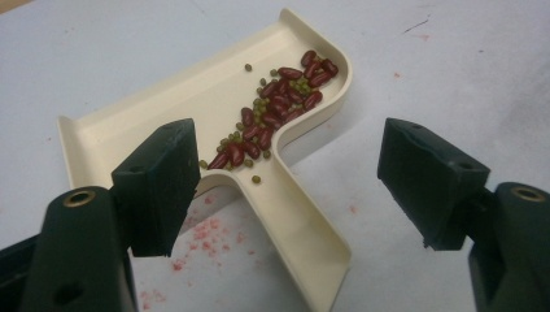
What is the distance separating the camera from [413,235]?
0.135 metres

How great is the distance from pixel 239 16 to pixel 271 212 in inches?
6.94

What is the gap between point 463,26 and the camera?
0.666 ft

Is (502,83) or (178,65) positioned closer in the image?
(502,83)

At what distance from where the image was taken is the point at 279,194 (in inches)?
6.02

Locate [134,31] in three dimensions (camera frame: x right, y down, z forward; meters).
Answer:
(-0.123, -0.108, 0.244)

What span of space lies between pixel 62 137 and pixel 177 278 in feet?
0.386

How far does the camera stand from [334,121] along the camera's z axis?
0.173m

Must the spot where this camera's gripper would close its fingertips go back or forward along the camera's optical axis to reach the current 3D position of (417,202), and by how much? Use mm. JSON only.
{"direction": "back", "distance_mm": 25}

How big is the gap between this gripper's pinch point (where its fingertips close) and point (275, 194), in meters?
0.052

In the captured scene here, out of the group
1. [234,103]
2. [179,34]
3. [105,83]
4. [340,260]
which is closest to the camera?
[340,260]

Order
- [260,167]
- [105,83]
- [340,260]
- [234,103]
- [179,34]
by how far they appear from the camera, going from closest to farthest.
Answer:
1. [340,260]
2. [260,167]
3. [234,103]
4. [105,83]
5. [179,34]

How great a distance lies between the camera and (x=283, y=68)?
193mm

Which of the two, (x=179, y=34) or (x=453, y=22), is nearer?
(x=453, y=22)

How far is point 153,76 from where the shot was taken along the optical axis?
0.699 feet

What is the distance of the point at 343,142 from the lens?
0.165 metres

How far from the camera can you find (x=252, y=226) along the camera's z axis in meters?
0.146

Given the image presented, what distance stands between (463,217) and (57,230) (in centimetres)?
9.5

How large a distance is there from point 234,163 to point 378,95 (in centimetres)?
10.1

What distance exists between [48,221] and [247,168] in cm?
10.6

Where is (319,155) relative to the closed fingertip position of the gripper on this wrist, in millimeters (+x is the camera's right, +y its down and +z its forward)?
(21, 4, 54)

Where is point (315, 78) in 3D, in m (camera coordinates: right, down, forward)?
(0.027, -0.051, 0.184)

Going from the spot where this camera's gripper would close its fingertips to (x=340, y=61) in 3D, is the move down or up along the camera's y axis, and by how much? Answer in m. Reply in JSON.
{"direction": "up", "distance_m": 0.055}

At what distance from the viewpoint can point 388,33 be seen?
8.18 inches

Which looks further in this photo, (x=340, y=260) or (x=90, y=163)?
(x=90, y=163)

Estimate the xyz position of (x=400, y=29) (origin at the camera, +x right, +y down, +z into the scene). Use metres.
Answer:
(0.093, -0.095, 0.209)

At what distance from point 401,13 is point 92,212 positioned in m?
0.242
